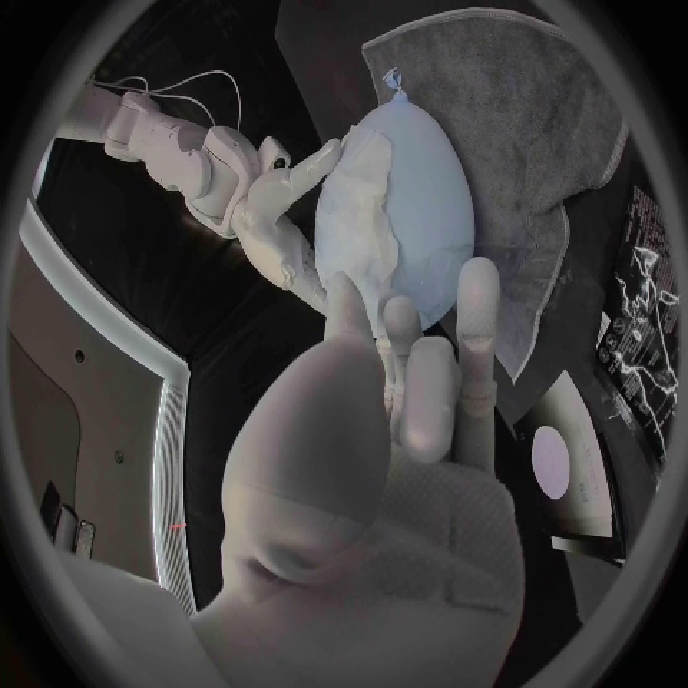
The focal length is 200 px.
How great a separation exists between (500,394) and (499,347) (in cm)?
9.0

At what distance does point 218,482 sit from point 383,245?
112.9cm

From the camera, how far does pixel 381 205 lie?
119mm

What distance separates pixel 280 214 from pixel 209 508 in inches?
45.68

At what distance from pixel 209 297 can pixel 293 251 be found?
113.6 centimetres

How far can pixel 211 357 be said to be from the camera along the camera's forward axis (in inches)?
43.53

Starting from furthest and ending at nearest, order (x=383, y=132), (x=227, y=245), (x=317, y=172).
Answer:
(x=227, y=245) → (x=317, y=172) → (x=383, y=132)

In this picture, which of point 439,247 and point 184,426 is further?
point 184,426

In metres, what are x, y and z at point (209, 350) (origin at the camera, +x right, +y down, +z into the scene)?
(-0.936, 0.030, 1.137)

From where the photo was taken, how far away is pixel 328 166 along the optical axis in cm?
15.1

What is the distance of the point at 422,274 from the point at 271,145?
25.0 centimetres

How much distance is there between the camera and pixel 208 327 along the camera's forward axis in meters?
1.137

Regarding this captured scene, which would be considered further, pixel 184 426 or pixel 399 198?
pixel 184 426

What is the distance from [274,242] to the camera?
221 millimetres

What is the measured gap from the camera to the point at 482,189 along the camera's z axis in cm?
13.9

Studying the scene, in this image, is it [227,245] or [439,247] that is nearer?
[439,247]

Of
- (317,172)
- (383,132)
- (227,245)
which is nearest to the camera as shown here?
(383,132)

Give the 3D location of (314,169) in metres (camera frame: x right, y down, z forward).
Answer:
(-0.031, -0.137, 0.159)

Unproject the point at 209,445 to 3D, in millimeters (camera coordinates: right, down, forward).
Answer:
(-762, 446, 869)

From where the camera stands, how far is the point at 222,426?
884 mm

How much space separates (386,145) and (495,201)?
0.376 feet

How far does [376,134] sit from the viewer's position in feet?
0.363

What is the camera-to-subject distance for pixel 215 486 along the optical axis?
77.1 centimetres
